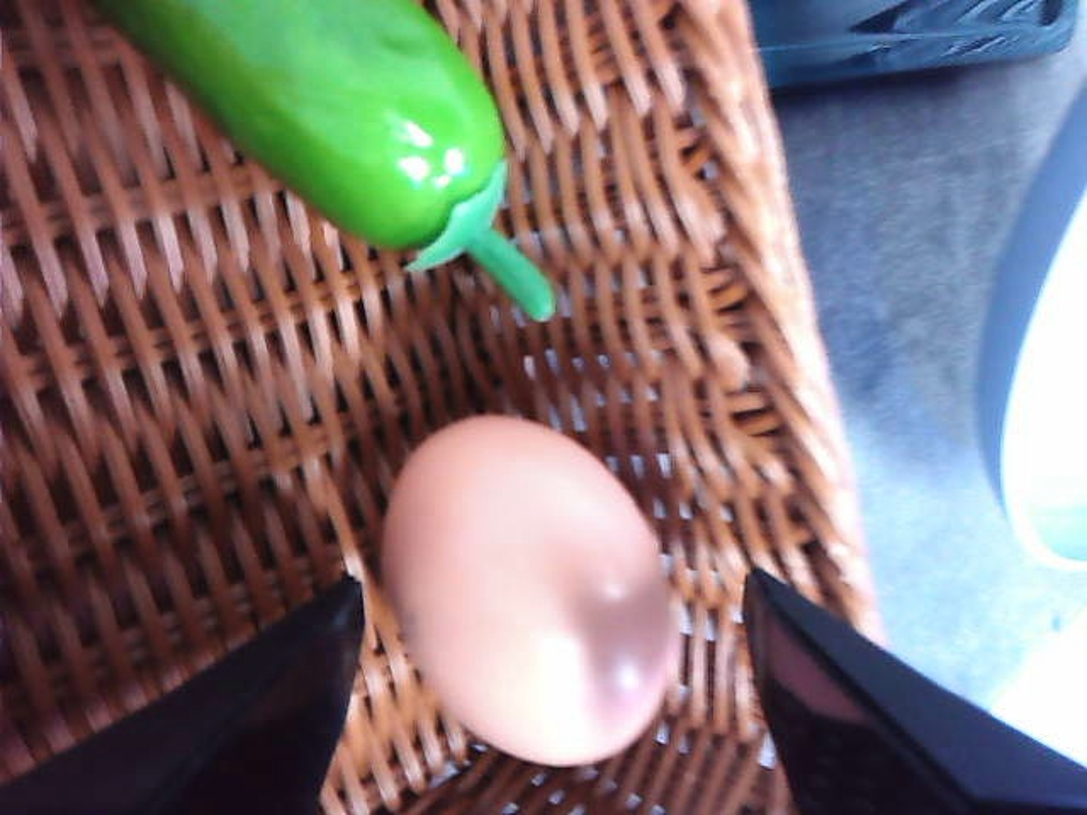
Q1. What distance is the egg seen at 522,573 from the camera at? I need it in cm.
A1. I'd estimate 12 cm.

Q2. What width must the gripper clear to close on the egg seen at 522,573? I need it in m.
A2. About 0.04 m, judging by the image.

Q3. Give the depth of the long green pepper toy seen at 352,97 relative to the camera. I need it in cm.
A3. 10 cm or so.

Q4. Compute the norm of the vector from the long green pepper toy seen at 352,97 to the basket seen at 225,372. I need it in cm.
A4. Straight line: 5 cm.

